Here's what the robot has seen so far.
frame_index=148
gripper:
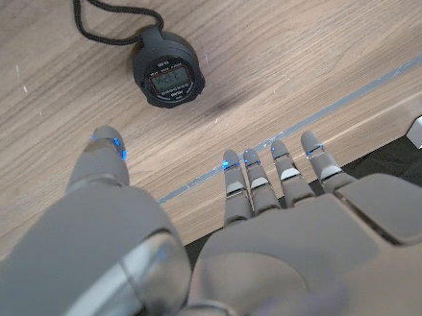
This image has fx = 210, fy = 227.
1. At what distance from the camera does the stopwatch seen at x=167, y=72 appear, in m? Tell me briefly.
Roughly 0.199 m.
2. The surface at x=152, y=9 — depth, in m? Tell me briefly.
Close to 0.172 m.
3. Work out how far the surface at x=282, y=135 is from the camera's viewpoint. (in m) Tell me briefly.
0.344 m or so.
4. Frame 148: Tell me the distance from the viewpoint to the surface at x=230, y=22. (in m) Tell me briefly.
Approximately 0.192 m.
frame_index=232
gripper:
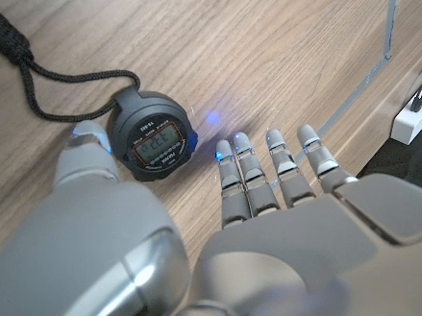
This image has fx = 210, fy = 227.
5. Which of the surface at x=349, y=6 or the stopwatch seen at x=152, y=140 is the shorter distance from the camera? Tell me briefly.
I'd say the stopwatch seen at x=152, y=140.
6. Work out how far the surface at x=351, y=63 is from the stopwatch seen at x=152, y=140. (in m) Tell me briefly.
That's roughly 0.278 m.
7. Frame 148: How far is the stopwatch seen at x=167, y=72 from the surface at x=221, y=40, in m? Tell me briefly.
It comes to 0.058 m.
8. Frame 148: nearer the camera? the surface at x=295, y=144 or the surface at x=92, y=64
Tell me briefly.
The surface at x=92, y=64 is closer.
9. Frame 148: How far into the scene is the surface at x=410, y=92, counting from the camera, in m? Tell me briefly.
0.345 m or so.
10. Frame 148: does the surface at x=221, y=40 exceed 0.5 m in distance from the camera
no
